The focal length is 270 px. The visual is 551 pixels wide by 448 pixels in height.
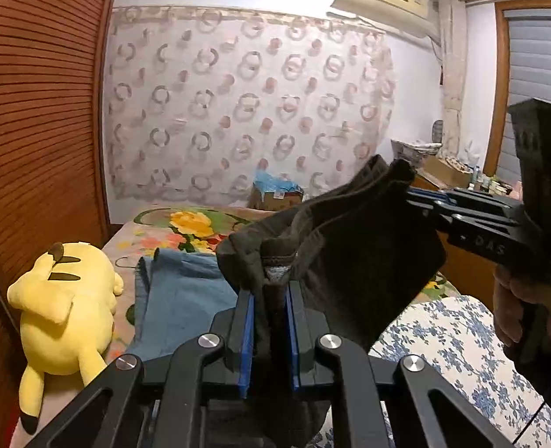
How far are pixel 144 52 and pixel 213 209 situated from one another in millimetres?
1331

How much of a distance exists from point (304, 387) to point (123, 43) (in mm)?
2261

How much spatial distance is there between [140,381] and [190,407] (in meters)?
0.02

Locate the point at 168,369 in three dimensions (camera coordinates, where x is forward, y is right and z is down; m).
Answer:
(0.063, -0.029, 0.040)

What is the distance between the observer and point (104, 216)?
42.29 inches

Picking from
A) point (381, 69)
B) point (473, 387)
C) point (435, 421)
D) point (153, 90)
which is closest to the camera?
point (435, 421)

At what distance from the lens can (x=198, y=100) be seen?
1746mm

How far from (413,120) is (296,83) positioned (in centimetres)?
106.7

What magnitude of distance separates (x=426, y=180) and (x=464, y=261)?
69.4 cm

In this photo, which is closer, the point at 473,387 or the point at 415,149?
the point at 473,387

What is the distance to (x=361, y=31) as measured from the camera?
5.472 ft

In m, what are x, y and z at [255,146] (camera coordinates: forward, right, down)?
(1.953, -0.145, -0.567)

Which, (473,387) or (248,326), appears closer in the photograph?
(248,326)

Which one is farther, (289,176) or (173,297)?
(289,176)

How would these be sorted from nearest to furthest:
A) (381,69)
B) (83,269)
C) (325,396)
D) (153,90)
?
1. (325,396)
2. (83,269)
3. (153,90)
4. (381,69)

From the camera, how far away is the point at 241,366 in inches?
2.78

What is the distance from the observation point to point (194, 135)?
184.2 centimetres

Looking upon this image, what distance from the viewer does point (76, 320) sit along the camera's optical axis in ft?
1.30

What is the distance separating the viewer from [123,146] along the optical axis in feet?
5.86

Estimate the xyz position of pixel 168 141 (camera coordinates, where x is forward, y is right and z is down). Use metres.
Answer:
(1.828, -0.783, -0.608)

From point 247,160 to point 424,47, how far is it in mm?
1867

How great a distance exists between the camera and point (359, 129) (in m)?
1.99

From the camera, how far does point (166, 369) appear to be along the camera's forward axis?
2.64 inches
